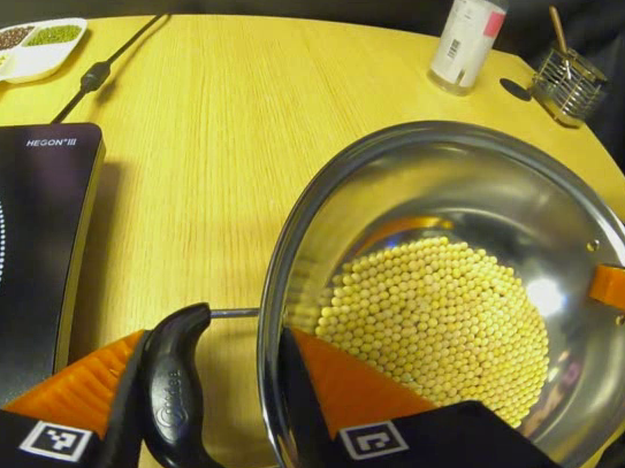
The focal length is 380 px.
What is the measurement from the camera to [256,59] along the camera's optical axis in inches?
13.60

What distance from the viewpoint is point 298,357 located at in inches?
4.85

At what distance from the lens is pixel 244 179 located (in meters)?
0.25

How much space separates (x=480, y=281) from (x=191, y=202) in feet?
0.66

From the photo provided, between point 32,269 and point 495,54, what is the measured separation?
0.68 meters

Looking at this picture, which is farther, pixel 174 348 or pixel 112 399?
pixel 174 348

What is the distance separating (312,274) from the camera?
18.6 cm

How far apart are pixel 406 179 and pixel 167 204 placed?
15.1 cm

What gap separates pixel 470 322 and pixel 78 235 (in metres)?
0.23

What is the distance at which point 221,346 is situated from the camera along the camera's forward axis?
18.7cm

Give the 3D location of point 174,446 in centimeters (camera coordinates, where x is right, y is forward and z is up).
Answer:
(-3.6, 9.1, -7.7)

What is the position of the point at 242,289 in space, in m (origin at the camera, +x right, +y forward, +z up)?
(-0.039, 0.209, -0.037)

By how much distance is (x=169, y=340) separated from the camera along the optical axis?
0.12 metres

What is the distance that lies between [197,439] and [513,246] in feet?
0.75

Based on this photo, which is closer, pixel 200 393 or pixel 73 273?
pixel 200 393

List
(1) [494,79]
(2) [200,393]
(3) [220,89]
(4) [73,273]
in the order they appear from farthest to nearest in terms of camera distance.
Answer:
(1) [494,79] → (3) [220,89] → (4) [73,273] → (2) [200,393]

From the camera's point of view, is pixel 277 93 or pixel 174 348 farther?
pixel 277 93

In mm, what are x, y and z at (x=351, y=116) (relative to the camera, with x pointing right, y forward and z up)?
(39, 320, 119)

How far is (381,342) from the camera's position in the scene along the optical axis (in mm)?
196

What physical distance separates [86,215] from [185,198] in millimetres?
78

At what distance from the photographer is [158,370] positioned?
0.349 ft

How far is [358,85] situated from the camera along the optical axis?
1.160 ft

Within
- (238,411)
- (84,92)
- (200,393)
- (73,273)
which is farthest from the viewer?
(84,92)
